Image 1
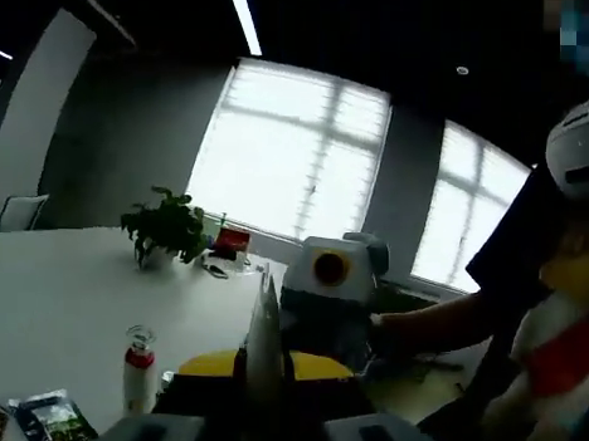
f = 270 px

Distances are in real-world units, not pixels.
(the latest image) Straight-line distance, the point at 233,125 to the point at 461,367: 3.85m.
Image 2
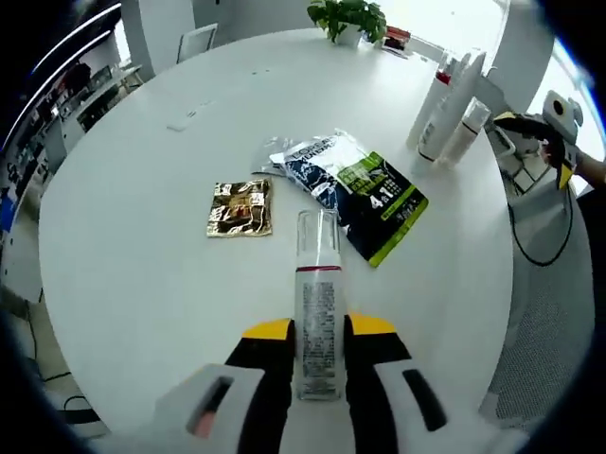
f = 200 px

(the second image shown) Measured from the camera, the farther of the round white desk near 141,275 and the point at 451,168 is the point at 451,168.
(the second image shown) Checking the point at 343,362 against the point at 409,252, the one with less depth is the point at 343,362.
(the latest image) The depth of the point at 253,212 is 0.19m.
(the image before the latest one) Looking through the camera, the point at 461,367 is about 2.39m away.
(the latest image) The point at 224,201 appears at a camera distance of 0.19m.
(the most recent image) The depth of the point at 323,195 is 0.20m.
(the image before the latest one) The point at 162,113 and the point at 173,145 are 0.43m apart.
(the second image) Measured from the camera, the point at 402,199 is 0.21m away.
